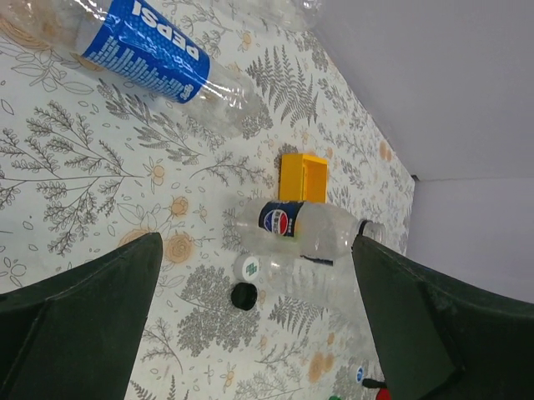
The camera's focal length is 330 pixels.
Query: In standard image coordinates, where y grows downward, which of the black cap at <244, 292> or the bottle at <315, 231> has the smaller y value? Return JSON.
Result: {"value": "the bottle"}
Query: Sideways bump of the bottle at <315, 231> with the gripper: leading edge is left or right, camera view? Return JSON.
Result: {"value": "right"}
